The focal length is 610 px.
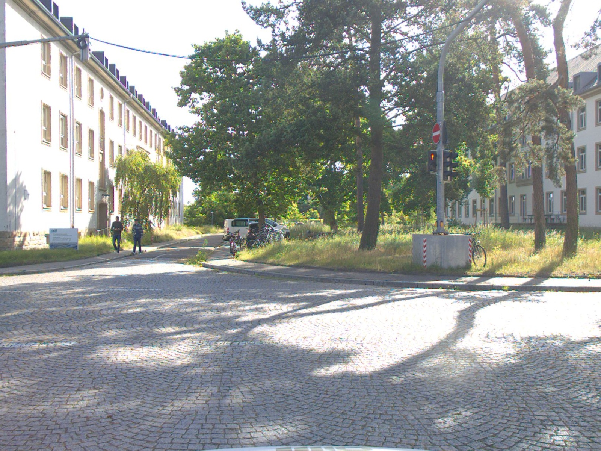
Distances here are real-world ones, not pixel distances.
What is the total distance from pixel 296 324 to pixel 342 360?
88.2 inches

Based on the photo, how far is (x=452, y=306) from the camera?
10815mm

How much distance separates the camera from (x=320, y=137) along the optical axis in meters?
22.1

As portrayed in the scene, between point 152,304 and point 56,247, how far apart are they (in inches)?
751

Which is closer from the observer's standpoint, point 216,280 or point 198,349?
point 198,349

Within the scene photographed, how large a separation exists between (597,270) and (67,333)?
13.8m

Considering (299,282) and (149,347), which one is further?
(299,282)

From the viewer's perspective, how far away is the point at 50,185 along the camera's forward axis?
33853mm

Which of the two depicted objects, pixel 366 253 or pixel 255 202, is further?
pixel 255 202

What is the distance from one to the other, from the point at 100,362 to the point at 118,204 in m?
45.5

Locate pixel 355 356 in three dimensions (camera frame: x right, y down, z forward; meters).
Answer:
(0.64, 1.46, 7.09)

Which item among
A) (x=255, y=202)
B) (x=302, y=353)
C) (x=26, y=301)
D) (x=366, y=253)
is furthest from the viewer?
(x=255, y=202)

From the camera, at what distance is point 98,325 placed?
9.04 meters

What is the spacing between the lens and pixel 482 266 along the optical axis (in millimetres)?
17378

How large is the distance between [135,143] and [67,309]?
49.1 metres

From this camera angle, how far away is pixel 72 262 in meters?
25.2

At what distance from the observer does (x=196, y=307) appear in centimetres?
1066

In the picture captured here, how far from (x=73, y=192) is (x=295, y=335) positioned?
3275cm

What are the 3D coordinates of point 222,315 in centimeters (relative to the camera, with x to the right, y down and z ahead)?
(-127, 139, 982)

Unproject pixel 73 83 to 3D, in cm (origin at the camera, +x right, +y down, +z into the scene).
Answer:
(-1426, -846, 3777)

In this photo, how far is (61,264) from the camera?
24.0m

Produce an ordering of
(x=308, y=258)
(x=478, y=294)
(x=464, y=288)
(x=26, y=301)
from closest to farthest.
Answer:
(x=26, y=301)
(x=478, y=294)
(x=464, y=288)
(x=308, y=258)

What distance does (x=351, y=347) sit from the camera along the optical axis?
746 cm
